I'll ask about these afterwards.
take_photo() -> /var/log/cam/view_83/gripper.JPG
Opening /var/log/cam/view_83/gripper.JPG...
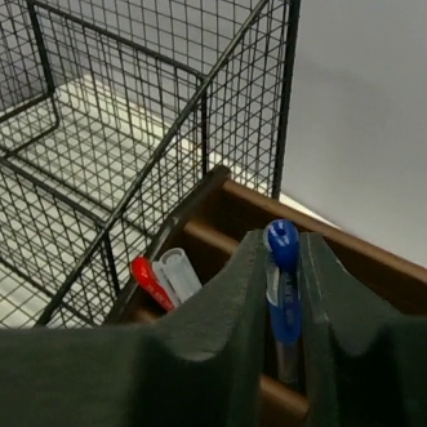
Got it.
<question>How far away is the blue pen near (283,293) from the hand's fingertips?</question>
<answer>0.015 metres</answer>
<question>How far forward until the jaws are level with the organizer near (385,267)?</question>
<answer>0.045 metres</answer>
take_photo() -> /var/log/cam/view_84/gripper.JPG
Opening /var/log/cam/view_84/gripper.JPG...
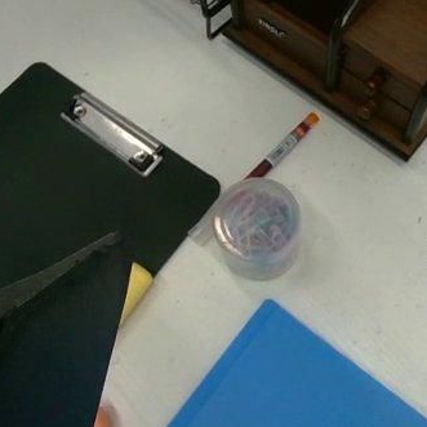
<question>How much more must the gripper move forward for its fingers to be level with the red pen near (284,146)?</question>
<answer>0.204 metres</answer>
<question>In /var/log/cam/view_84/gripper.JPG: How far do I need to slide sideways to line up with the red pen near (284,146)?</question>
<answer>right 0.001 metres</answer>
